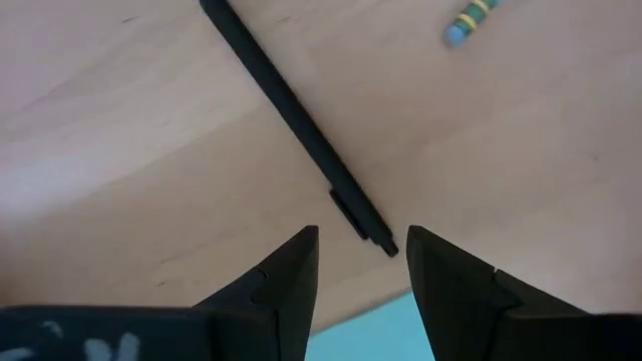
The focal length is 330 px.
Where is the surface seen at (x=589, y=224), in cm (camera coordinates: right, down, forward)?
(12.3, 1.9, 14.9)

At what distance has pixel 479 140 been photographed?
14.0 centimetres

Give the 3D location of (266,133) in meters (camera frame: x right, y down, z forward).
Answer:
(-0.025, -0.022, 0.143)

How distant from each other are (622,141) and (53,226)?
0.266 metres

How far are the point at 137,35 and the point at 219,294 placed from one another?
122 mm

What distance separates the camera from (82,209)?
156 millimetres

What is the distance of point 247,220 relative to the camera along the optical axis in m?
0.155

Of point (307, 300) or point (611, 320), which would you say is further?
point (307, 300)

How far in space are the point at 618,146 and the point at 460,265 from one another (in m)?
0.122

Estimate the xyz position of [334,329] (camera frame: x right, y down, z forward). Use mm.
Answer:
(6, 76, 170)

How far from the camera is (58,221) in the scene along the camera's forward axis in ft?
0.520

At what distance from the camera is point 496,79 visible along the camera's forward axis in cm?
13.3

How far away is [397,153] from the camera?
14.3 cm

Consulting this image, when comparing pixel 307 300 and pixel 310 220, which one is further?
pixel 310 220

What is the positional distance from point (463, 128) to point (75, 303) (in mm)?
214

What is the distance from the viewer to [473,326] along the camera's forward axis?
63 millimetres

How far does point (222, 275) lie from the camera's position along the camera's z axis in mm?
163

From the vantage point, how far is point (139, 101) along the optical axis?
14.1 cm

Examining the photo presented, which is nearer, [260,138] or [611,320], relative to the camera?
[611,320]

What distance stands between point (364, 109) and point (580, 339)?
0.369 ft

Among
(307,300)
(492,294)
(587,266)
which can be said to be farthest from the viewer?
(587,266)

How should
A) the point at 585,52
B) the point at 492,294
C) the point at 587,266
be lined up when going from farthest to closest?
the point at 587,266 > the point at 585,52 > the point at 492,294

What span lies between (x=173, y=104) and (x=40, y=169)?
74mm
